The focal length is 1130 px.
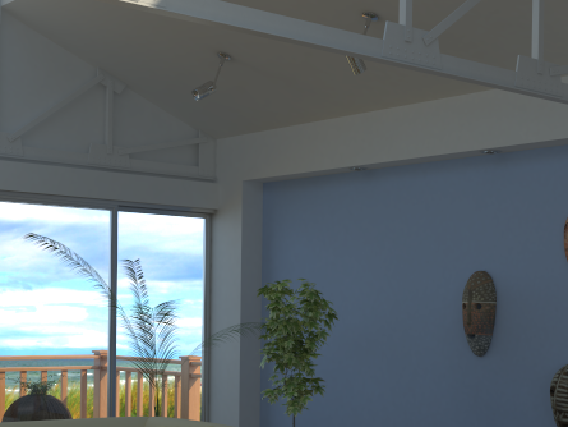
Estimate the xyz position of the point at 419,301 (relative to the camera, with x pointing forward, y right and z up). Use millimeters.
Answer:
(7459, 898, -579)

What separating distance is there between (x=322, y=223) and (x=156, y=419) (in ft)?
9.47

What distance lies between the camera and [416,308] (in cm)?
747

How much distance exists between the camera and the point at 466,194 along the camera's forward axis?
23.6 feet

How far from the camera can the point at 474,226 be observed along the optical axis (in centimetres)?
713

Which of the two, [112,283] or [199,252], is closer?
[112,283]

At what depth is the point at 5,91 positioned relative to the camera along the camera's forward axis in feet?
26.3

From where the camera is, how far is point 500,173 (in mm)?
6997

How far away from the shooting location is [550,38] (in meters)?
6.11

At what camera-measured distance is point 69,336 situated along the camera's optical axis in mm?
8154

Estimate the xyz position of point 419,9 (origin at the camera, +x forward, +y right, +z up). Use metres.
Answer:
(6.27, 0.74, 1.10)

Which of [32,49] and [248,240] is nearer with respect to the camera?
[32,49]

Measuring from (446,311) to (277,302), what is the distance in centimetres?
126

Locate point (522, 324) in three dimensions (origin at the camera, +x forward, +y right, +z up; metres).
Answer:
(6.76, 1.45, -0.67)

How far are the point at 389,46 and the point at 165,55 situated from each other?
3391mm

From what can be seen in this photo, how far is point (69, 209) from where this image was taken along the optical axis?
823cm

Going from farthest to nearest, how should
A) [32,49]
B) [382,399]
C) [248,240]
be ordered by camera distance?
[248,240]
[32,49]
[382,399]

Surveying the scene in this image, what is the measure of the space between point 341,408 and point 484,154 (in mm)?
2150

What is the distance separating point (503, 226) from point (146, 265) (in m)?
2.96

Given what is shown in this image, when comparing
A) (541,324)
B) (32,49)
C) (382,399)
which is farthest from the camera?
(32,49)

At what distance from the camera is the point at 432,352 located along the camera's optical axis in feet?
24.1

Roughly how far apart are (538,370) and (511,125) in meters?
1.46
